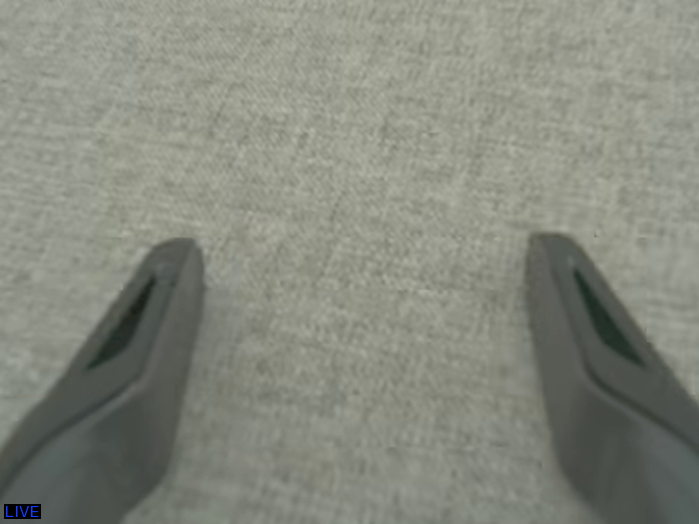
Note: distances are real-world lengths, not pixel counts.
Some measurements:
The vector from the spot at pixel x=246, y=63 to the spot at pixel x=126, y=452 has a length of 7.5 centimeters.
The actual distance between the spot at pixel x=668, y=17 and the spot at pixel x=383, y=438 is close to 8.5 centimeters.
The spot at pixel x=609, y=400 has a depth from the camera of 8.2 centimeters.
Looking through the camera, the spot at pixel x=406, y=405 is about 9.8 centimeters away.
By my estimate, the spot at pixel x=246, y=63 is 13.5 centimeters from the camera.
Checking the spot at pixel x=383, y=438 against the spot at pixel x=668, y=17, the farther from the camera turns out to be the spot at pixel x=668, y=17.
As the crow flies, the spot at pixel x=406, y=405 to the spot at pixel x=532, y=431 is 1.5 centimeters.
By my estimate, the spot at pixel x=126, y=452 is 8.3 centimeters from the camera.
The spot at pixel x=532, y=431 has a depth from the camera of 9.4 centimeters.
